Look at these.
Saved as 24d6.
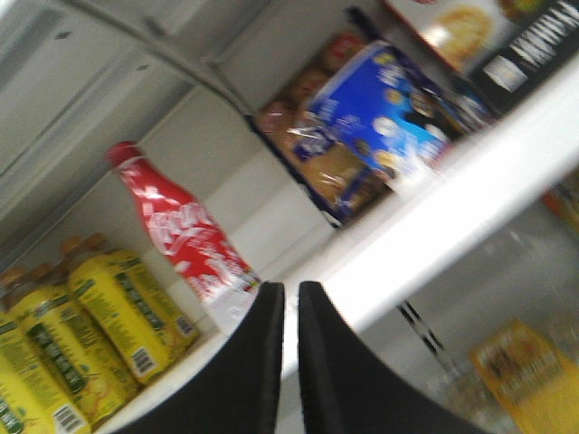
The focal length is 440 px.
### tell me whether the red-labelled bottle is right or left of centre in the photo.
left

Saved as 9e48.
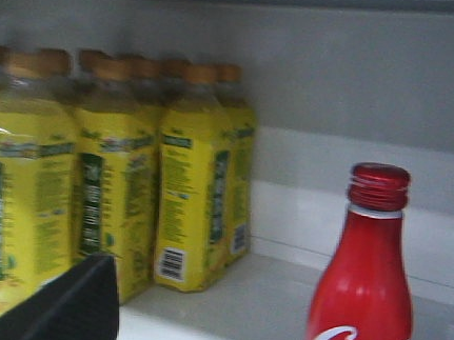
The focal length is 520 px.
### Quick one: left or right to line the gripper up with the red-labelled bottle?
right

